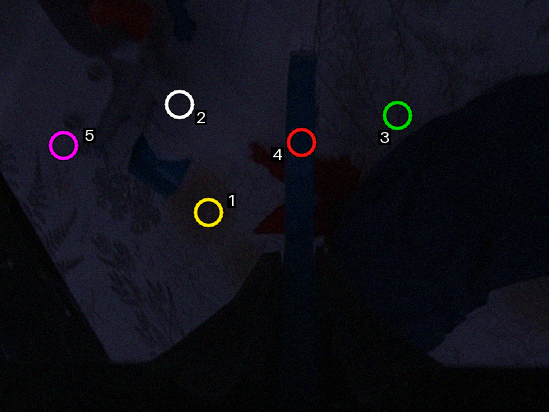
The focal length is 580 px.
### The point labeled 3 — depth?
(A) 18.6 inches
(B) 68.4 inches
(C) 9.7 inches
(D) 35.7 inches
C

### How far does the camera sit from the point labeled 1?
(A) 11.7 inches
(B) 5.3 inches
A

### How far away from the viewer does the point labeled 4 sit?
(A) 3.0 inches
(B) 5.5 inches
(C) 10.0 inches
B

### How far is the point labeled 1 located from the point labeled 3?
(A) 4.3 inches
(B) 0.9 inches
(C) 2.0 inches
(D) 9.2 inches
A

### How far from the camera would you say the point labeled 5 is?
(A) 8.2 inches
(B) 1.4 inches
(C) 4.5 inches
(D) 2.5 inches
A

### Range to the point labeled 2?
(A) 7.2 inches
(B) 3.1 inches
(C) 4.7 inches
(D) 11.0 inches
D

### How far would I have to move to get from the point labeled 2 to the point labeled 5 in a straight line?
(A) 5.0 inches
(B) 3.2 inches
B

